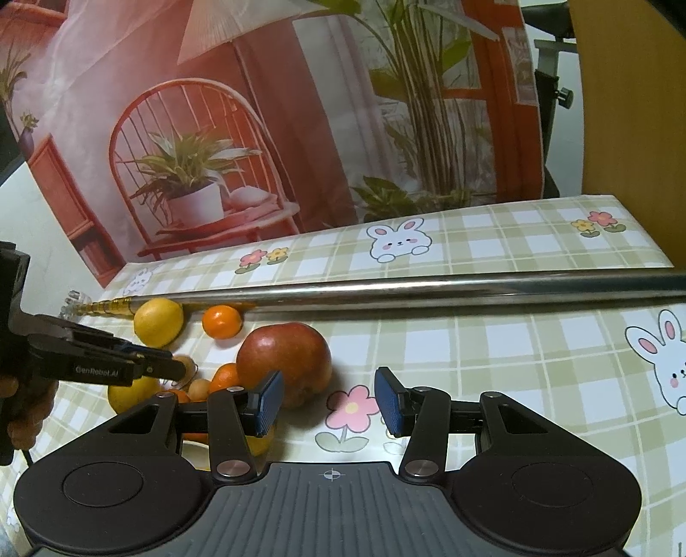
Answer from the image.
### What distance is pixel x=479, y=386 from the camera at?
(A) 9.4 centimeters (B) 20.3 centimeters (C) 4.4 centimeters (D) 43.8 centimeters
B

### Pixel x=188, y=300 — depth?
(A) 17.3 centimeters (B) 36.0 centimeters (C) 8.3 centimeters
B

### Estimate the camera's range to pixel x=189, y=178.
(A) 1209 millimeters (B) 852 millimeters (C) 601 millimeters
C

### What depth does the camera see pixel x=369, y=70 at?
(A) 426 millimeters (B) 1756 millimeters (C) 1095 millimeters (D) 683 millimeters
A

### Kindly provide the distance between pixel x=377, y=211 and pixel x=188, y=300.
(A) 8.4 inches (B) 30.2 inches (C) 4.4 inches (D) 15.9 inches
D

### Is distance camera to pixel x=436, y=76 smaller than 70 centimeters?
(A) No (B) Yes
B

